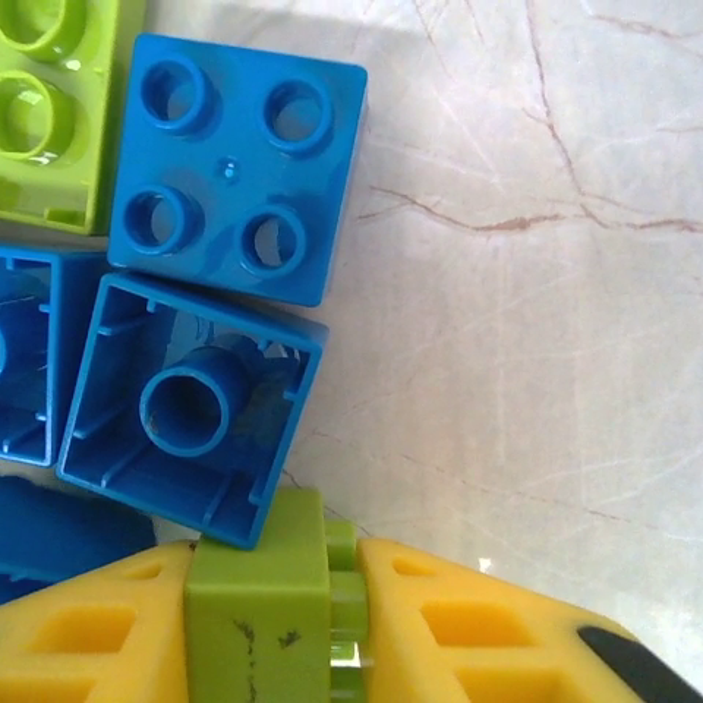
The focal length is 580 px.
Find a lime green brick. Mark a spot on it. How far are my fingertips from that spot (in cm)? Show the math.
Where the fingertips would meet: at (277, 570), depth: about 9.3 cm
Lime green brick: at (270, 608), depth: about 7.4 cm
Forward = object depth - fingertip depth = 7.4 - 9.3 = -1.9 cm
Right of the fingertips: about -0.1 cm
Down from the fingertips: about -0.2 cm
Total distance = sqrt(forward^2 + right^2 + down^2) = sqrt((-1.9)^2 + (-0.1)^2 + (-0.2)^2) = 1.9 cm
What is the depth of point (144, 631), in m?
0.063
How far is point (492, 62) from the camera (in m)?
0.087
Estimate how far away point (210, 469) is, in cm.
9.2
